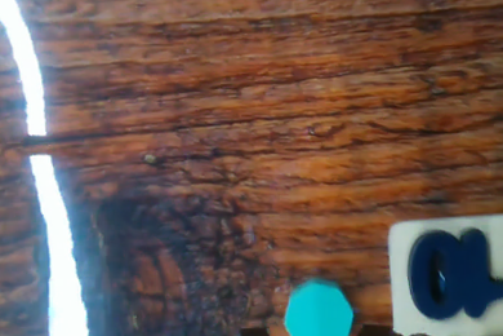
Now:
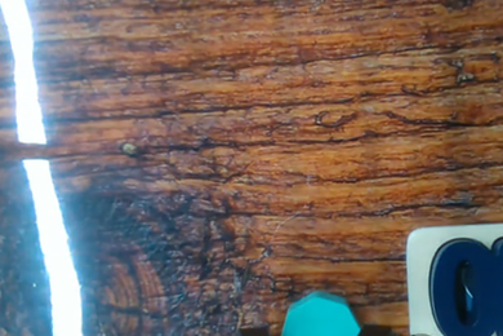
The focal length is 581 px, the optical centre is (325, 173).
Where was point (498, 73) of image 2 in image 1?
[464, 86]
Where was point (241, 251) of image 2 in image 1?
[248, 244]
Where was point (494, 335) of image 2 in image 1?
[462, 311]
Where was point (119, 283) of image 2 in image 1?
[146, 273]
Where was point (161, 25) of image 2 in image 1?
[173, 50]
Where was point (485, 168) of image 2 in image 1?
[455, 169]
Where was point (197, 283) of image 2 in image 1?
[212, 272]
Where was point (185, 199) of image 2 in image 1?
[199, 201]
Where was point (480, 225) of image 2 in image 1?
[450, 218]
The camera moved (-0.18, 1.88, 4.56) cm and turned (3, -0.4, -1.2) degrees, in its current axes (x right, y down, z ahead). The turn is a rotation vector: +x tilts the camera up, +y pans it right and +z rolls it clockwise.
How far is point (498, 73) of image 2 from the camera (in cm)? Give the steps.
Same point in image 1: (464, 86)
Lens distortion: small
With the camera's turn undone = (464, 86) rotated by (-3, 0.4, 1.2) degrees = (469, 120)
Parallax in y = 120 - 73 = 47 px
Pixels from centre = 120 - 173 = -53 px
Depth = (focal length × move down - pixels from centre × move ahead) / parallax = (581 × 1.88 - (-53) × 4.56) / 47 = (1092.28 - (-241.68)) / 47 = 1333.96 / 47 = 28.4 cm
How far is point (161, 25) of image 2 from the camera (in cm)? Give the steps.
Same point in image 1: (173, 50)
Lens distortion: small
With the camera's turn undone = (173, 50) rotated by (-3, 0.4, 1.2) degrees = (181, 79)
Parallax in y = 79 - 25 = 54 px
Pixels from centre = 79 - 173 = -94 px
Depth = (focal length × move down - pixels from centre × move ahead) / parallax = (581 × 1.88 - (-94) × 4.56) / 54 = (1092.28 - (-428.64)) / 54 = 1520.92 / 54 = 28.2 cm
